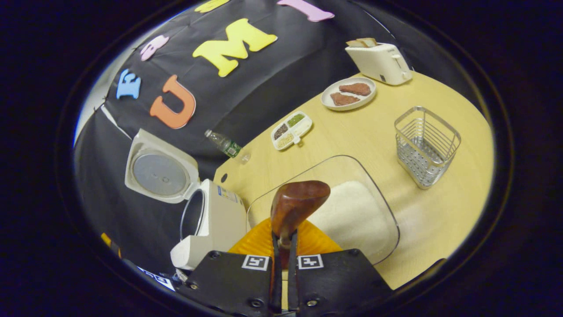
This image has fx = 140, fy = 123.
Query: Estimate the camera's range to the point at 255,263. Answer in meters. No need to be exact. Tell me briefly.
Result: It's roughly 0.06 metres from the lens.
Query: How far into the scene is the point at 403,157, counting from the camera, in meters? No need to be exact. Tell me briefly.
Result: Close to 0.18 metres.
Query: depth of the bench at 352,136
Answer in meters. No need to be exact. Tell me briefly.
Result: 0.32 metres or so.
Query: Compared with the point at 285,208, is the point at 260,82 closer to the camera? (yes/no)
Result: no
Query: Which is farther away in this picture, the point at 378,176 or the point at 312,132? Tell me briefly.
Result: Looks like the point at 312,132.
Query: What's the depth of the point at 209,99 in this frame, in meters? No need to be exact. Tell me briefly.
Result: Maybe 0.60 metres.
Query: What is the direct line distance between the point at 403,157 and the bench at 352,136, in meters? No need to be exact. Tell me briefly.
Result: It's about 0.16 metres.
